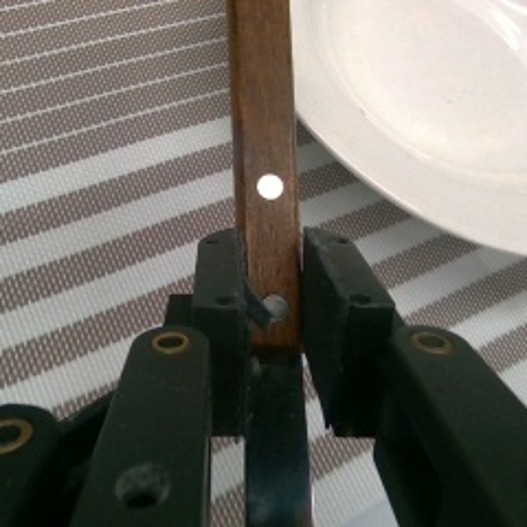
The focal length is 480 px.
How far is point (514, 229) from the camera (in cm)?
16.4
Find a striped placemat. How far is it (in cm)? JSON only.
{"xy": [58, 97], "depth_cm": 18.3}
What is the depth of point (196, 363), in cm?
6.6
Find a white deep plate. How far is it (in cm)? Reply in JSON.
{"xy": [499, 106], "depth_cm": 21.4}
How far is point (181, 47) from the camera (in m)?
0.203
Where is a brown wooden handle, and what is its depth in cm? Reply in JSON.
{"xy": [260, 23], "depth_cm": 10.7}
